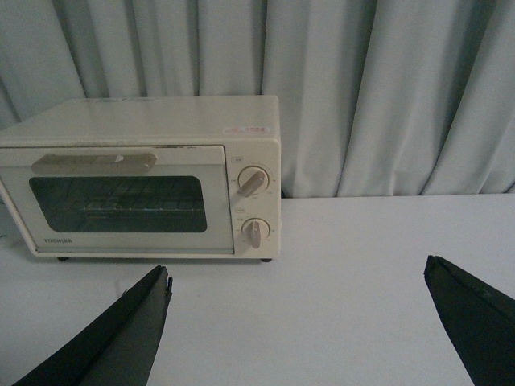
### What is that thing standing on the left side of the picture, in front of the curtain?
It is a cream-coloured Toshiba toaster oven.

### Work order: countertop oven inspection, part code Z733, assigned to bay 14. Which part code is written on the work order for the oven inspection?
Z733

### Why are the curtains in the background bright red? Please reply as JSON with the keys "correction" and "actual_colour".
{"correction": "The curtains are not bright red.", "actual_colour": "pale grey"}

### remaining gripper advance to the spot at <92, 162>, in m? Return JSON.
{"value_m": 0.247}

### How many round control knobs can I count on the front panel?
Two knobs

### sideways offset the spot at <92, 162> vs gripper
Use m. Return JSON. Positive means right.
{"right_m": -0.191}

